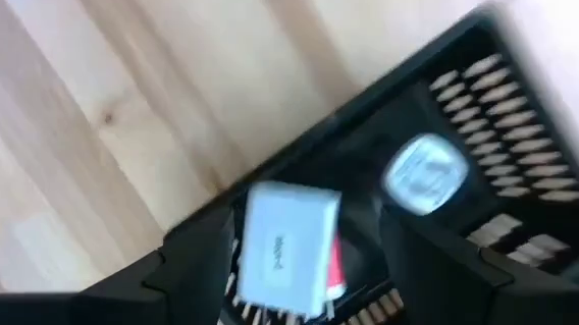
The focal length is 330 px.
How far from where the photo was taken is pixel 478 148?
17.4 centimetres

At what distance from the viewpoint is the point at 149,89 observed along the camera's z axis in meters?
0.174

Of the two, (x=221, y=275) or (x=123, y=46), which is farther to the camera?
(x=123, y=46)

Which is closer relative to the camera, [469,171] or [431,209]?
[431,209]

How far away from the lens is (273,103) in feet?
0.582

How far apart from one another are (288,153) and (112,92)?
0.107 meters

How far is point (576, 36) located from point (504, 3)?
0.044 m

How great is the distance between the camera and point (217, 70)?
6.88 inches

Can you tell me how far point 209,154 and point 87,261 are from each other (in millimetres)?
92

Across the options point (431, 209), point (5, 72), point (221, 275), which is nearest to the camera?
point (221, 275)

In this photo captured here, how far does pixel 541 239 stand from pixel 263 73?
15.5 cm

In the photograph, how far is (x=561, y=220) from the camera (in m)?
0.149

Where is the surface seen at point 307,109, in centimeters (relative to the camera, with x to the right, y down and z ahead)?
(0.9, -2.8, 17.8)

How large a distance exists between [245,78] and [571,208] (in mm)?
163

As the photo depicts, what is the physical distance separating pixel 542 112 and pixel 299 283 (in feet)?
0.387

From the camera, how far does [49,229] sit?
0.583 feet

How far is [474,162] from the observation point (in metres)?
0.182

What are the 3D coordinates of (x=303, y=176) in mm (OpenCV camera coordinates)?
(7, 8, 181)

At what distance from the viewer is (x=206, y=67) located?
0.174 meters

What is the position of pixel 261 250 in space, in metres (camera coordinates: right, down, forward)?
(-0.011, 0.034, 0.128)

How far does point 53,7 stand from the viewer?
0.168 meters

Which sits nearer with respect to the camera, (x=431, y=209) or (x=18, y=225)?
(x=431, y=209)

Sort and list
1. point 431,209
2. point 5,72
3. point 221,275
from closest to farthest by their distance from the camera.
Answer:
point 221,275, point 431,209, point 5,72
